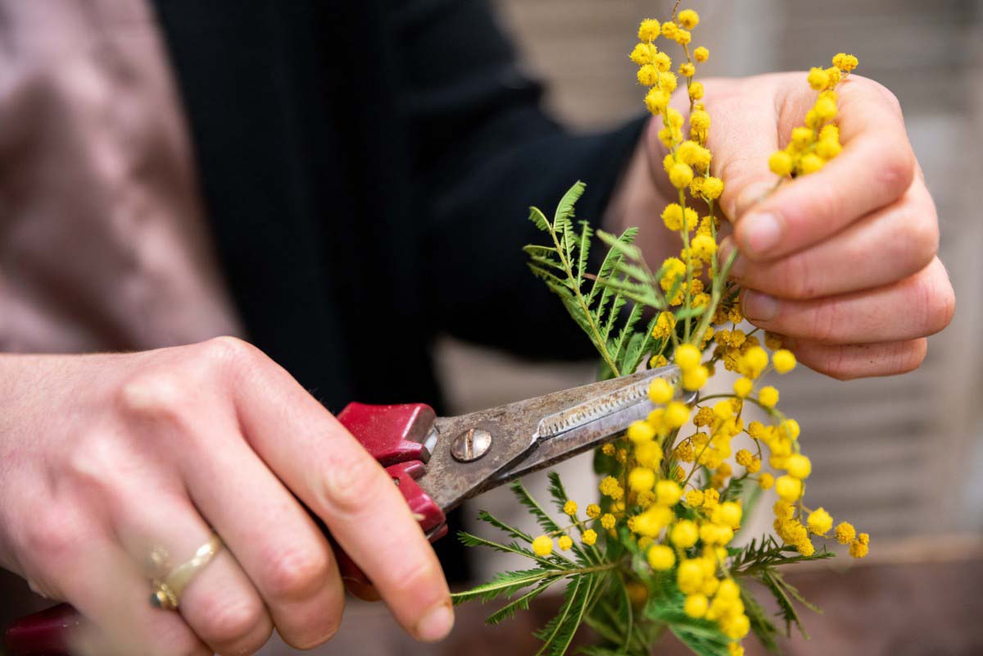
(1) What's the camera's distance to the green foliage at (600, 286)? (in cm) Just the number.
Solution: 24.6
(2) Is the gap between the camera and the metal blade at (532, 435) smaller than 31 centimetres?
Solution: Yes
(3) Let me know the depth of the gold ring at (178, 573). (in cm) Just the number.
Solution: 23.2
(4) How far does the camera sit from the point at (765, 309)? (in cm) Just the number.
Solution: 24.2
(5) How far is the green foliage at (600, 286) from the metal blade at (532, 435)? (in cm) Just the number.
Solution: 4.2
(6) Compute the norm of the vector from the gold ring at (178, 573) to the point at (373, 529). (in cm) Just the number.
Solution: 4.9
